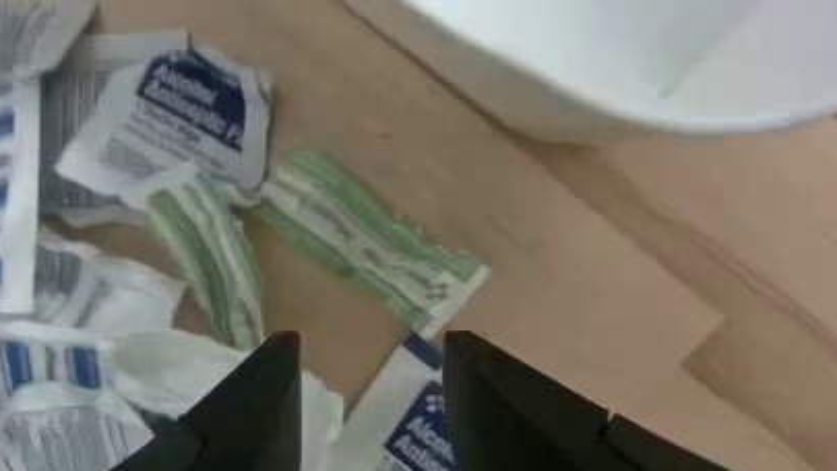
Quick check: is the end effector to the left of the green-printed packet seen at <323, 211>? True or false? False
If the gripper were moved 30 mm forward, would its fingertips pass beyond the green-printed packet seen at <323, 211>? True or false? False
